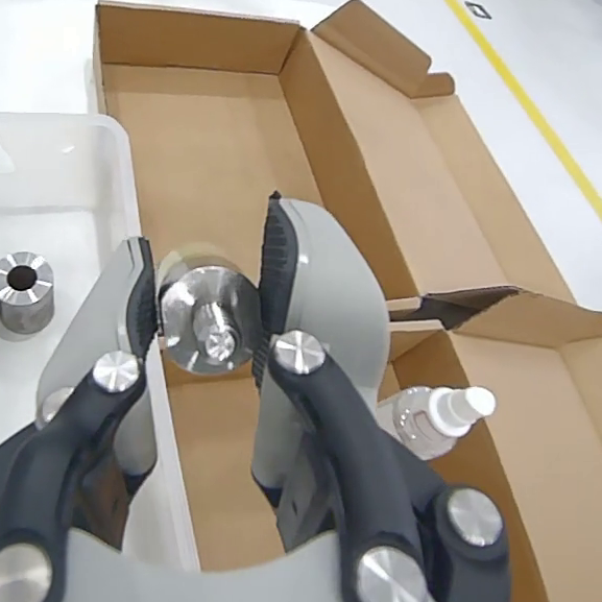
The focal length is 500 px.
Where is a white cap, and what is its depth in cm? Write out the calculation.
Location: (454, 408)
Edges: (427, 412), (493, 410)
Size in the image = √((493 - 427)² + (412 - 410)²) = 66 px
True size ≈ 3.4 cm
Depth = focal length · true size / size in the image = 500 · 3.4 / 66 = 25.8 cm
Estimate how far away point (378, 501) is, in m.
0.07
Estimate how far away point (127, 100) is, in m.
0.49
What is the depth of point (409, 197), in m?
0.45
